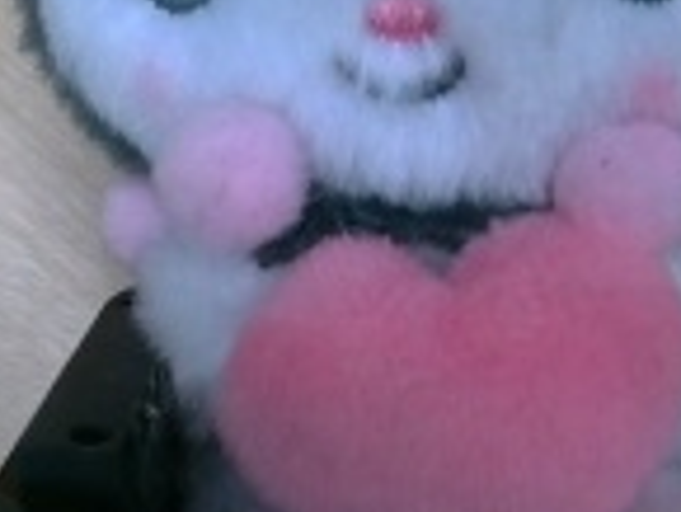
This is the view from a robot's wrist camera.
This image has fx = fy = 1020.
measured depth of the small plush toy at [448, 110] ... 7 cm
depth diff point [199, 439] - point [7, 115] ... -4 cm
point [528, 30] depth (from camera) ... 7 cm
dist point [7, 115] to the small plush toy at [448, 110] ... 7 cm
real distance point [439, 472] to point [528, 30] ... 3 cm
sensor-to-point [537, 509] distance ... 6 cm
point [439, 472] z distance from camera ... 6 cm
